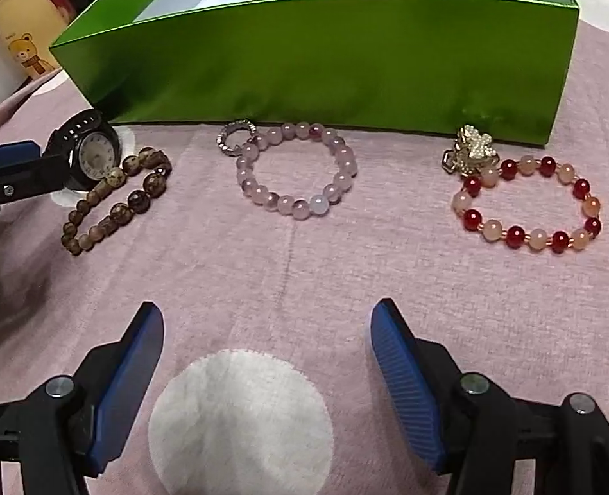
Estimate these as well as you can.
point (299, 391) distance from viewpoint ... 13.5 cm
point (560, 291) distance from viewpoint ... 12.8 cm
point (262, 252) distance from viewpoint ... 16.6 cm
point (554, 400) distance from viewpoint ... 11.0 cm
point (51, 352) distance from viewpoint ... 16.3 cm
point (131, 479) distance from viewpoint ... 12.8 cm
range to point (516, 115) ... 14.8 cm
